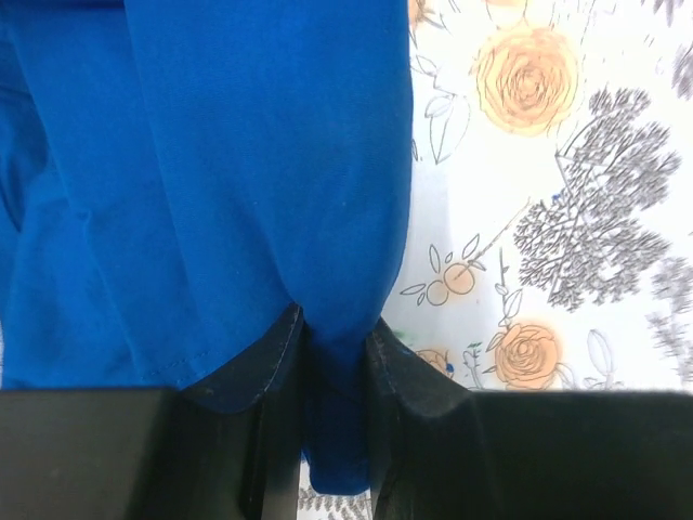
Query: how far away is the spot at (x=668, y=307) from the t-shirt at (x=217, y=163)
Answer in centimetres. Roughly is fine.
Result: 18
Query: what is distance of the t-shirt at (x=217, y=163) to the camera
Answer in centimetres. Roughly is fine.
Result: 14
Query: Is it the spot at (x=668, y=307) or the spot at (x=229, y=219) that's farther from the camera?
Result: spot at (x=668, y=307)
Query: Distance of the spot at (x=44, y=25) from camera < 27 cm?
Result: yep
